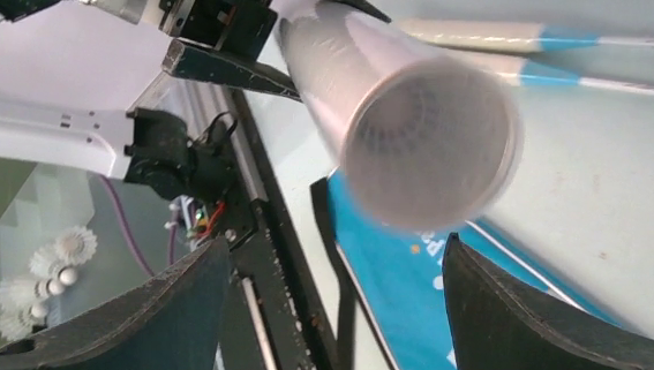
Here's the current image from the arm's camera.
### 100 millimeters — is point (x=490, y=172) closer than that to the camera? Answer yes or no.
No.

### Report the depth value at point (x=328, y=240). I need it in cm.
50.6 centimeters.

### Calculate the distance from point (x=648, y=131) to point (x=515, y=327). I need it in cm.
35.8 centimeters.

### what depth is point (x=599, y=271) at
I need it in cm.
36.4 centimeters.

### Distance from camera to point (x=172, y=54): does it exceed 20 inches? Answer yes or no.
No.

